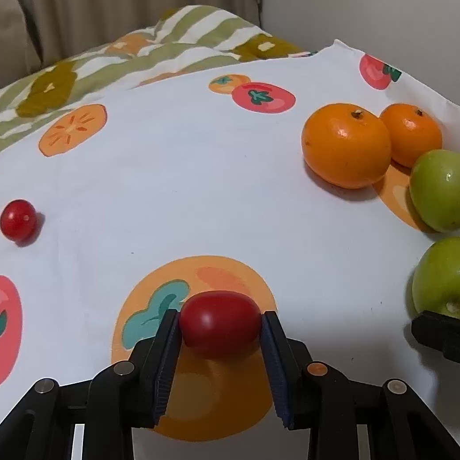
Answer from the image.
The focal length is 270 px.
Prompt: Estimate depth: the red cherry tomato.
Response: The camera is 0.104 m from the red cherry tomato.

Prompt: Does the red cherry tomato surpass 0.05 m in width? Write 1 for yes and 0 for no.
Response: 0

Prompt: Distance of the white cloth from the lens?
Response: Somewhere near 0.177 m.

Prompt: depth of the striped green quilt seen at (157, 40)
Response: It's 0.802 m away.

